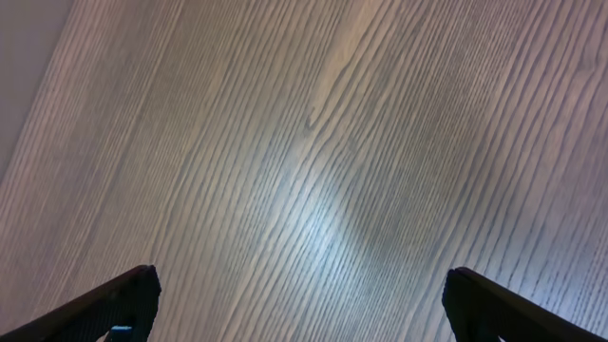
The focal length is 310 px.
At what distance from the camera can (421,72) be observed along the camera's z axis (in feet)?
1.02

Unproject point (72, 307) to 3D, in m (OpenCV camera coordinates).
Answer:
(-0.048, 0.029, 0.065)

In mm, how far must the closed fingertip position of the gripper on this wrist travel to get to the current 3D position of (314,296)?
239

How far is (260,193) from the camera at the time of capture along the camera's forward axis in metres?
0.34

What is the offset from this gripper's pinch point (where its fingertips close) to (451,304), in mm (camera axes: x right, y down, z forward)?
(45, 5, -4)

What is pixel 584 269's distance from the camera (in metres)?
0.27

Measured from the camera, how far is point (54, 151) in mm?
407

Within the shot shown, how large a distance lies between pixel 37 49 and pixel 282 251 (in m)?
0.43

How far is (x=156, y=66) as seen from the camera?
1.256 feet

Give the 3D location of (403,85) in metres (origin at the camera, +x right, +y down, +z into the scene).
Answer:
(0.104, -0.085, 0.313)

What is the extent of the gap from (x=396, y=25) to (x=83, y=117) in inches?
15.87

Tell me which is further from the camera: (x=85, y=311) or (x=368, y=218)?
(x=368, y=218)

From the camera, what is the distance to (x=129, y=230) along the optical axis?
370mm

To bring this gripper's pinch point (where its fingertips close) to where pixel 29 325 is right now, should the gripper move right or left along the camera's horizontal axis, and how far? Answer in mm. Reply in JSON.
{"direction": "left", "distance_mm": 51}

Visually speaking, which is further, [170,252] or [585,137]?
[170,252]

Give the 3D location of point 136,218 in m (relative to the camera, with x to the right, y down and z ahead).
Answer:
(-0.199, 0.058, 0.369)

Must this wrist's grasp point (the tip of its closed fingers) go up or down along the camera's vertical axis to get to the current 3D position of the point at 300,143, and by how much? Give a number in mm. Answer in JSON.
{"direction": "up", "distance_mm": 63}

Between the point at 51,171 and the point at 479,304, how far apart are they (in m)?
0.50

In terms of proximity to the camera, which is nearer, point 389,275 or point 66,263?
point 389,275

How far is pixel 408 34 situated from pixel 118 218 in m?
0.39

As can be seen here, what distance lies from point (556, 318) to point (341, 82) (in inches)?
11.57

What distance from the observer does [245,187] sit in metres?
0.34

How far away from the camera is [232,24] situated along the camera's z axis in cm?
36.4

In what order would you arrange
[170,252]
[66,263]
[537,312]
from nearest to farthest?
[537,312] < [170,252] < [66,263]

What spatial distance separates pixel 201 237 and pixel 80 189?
0.18m

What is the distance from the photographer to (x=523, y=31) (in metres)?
0.29

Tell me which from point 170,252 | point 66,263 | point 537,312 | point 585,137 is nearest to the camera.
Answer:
point 537,312
